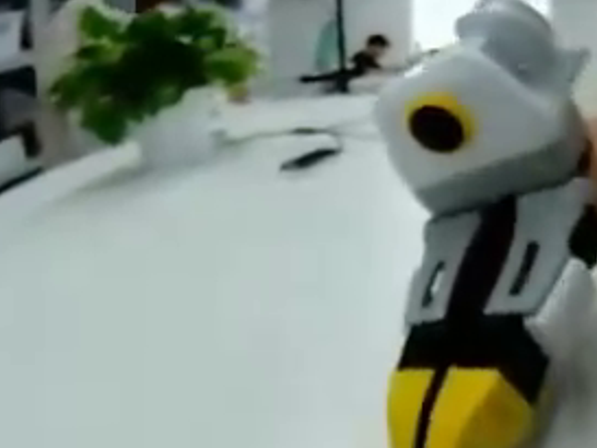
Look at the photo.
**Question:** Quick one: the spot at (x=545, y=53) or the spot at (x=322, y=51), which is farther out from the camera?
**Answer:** spot at (x=322, y=51)

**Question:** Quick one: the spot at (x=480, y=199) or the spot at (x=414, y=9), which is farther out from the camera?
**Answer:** spot at (x=414, y=9)

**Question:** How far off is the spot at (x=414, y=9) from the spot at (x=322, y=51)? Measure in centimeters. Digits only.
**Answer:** 291.9

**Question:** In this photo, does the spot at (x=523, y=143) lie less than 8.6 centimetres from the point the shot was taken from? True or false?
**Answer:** false

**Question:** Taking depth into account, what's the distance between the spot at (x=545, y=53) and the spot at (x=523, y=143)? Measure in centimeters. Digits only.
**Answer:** 4.2

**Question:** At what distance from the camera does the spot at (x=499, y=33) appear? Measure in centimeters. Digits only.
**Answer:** 16.3

